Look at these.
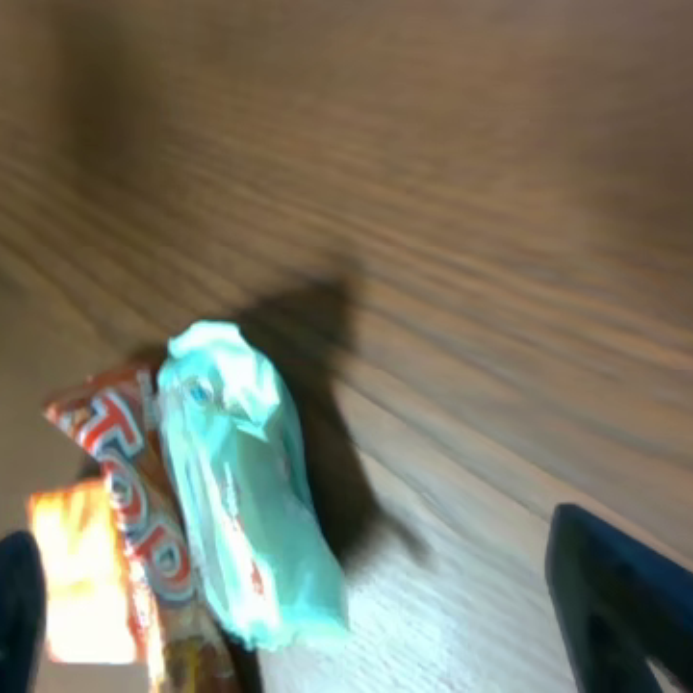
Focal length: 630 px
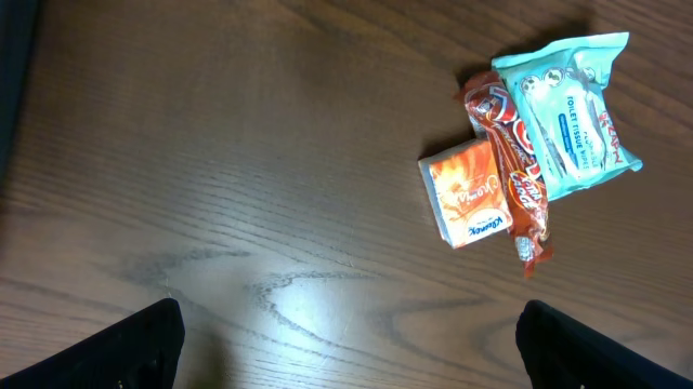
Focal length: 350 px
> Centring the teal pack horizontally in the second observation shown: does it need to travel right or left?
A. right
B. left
B
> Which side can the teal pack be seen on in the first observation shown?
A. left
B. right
A
